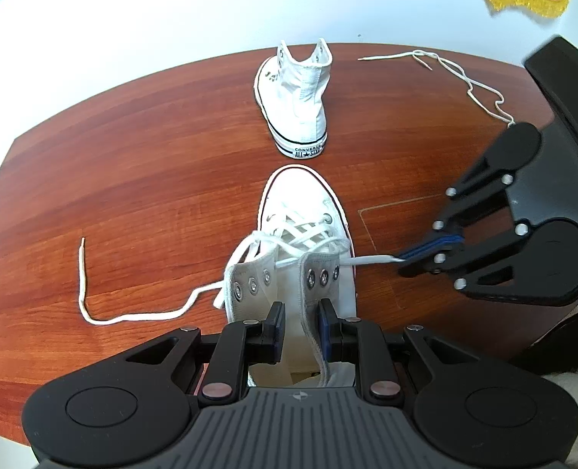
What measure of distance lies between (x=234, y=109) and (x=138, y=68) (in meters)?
0.331

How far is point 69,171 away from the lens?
0.382 m

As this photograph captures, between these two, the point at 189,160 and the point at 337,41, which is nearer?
the point at 189,160

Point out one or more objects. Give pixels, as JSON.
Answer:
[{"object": "yellow fringed cloth", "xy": [531, 0]}]

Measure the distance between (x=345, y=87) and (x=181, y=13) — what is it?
15.21 inches

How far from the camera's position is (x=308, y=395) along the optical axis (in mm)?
59

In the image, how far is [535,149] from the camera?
122mm

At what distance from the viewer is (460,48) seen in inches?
23.75

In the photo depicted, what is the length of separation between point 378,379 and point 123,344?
280 mm

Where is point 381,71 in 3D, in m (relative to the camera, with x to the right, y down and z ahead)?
(0.186, -0.335, 0.495)

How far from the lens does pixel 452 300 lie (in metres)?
0.263

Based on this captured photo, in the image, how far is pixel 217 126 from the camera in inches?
15.98

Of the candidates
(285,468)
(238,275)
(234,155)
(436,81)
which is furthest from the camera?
(436,81)

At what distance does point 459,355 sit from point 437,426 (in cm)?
3.7

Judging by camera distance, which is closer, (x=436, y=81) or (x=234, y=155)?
(x=234, y=155)

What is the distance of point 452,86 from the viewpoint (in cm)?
48.5

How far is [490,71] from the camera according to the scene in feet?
1.854

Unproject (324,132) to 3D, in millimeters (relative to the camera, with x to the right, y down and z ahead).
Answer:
(45, -131, 349)
